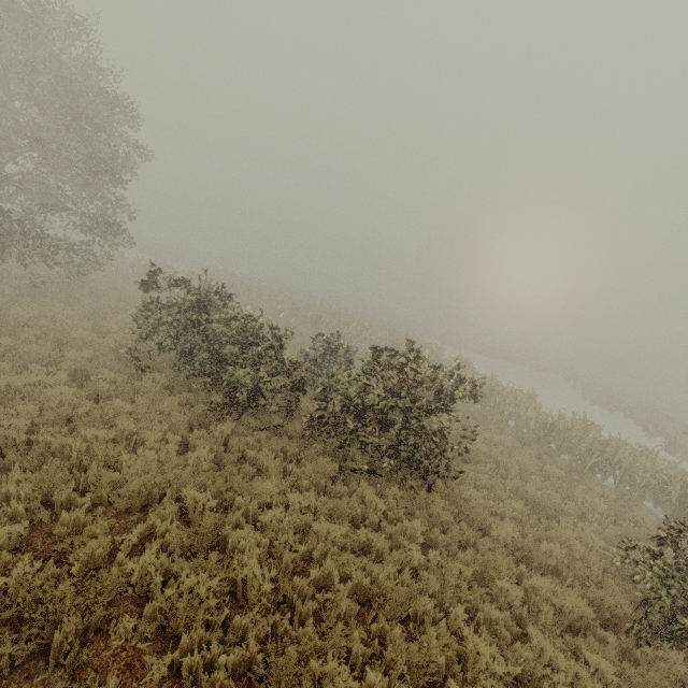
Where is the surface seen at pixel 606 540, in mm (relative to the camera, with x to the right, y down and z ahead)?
(6638, 4955, 8688)

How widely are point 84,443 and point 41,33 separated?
16.4 metres

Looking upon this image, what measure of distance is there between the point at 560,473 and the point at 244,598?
11073 mm

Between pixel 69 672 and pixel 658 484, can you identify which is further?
pixel 658 484

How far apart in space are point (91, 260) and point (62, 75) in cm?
770

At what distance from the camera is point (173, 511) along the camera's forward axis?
5734mm

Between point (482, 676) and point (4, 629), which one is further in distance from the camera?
point (482, 676)

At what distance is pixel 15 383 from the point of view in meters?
7.57

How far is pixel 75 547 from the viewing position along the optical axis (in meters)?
4.68

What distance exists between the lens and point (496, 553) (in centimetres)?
664

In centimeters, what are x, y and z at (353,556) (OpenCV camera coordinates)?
(16, 360, 584)

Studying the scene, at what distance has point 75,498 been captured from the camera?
5531 mm

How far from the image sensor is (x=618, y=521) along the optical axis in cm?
1023

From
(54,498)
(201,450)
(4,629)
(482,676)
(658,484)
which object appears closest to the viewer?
(4,629)

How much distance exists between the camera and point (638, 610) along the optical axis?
6.41 m

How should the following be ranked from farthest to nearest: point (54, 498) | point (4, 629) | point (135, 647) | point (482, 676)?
point (54, 498), point (482, 676), point (135, 647), point (4, 629)

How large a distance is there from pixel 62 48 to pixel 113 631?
20.8 m

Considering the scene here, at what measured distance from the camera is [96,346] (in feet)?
37.7

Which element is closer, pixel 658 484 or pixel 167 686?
pixel 167 686

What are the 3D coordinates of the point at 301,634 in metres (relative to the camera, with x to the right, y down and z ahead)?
(-0.56, 3.84, 4.55)

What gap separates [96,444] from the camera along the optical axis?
247 inches
